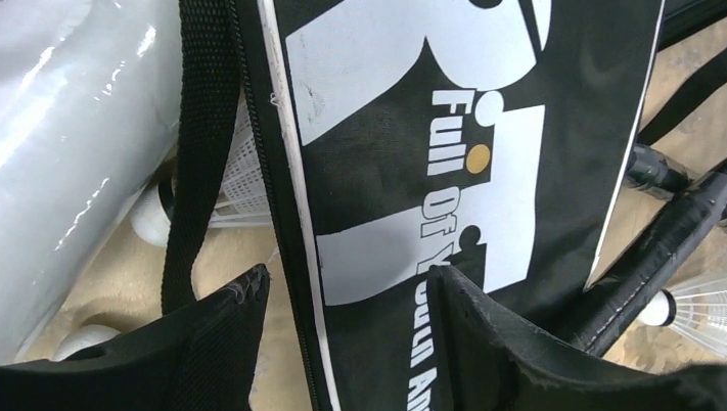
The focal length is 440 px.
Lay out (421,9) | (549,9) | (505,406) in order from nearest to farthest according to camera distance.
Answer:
(505,406) → (421,9) → (549,9)

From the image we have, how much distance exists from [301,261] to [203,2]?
0.08 m

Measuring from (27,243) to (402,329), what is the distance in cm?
12.7

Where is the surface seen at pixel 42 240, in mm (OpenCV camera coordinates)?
(-94, 10, 131)

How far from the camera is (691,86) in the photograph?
285mm

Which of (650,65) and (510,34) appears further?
(650,65)

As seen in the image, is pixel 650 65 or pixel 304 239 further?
pixel 650 65

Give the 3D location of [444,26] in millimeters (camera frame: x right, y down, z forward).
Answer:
(26, -58, 139)

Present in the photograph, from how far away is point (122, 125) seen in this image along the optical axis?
5.10 inches

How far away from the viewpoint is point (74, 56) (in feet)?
0.39

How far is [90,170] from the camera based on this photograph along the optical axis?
130mm

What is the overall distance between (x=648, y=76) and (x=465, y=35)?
11.2 centimetres

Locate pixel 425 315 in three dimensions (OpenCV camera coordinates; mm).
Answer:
(26, 45, 180)

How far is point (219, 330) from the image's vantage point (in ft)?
0.31

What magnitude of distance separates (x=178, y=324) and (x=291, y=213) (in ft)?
0.17

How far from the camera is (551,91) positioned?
17.2 cm

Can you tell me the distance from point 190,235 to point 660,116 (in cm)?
29.5

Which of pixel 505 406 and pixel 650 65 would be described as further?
pixel 650 65

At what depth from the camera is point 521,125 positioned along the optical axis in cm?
17.0

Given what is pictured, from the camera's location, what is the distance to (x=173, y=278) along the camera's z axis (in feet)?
0.58

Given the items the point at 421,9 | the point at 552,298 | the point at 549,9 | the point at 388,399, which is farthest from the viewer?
the point at 552,298

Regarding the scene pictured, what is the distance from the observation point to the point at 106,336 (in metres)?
0.18

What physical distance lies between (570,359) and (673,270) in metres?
0.18
